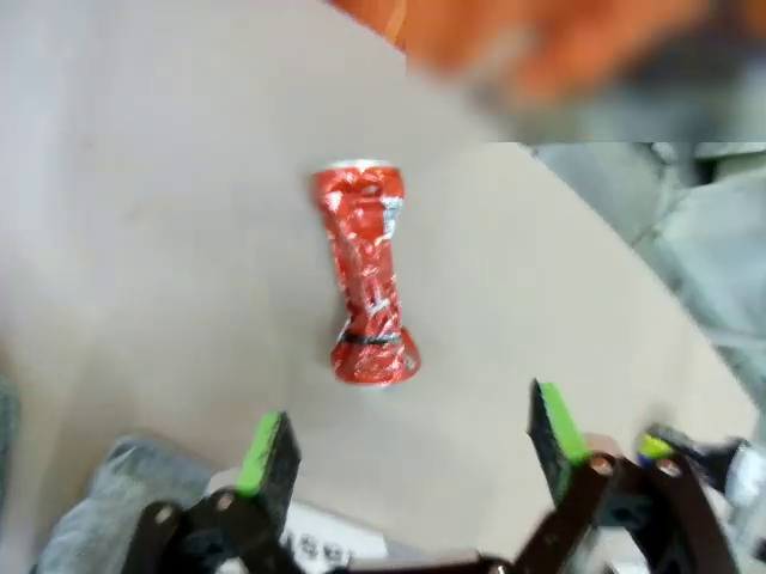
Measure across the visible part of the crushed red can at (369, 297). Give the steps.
True size ≈ 11.8 cm
Opposite edges: (355, 161), (379, 386)
Size in the image = √((379 − 355)² + (386 − 161)²) = 226 px
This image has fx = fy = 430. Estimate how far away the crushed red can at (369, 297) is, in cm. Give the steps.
Depth = focal length × true size / size in the image = 430 × 11.8 / 226 = 22.5 cm
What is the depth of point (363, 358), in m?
0.223
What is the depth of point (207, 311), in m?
0.237
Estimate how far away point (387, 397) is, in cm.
27.5
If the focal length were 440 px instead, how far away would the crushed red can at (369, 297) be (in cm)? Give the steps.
Depth = focal length × true size / size in the image = 440 × 11.8 / 226 = 23.0 cm
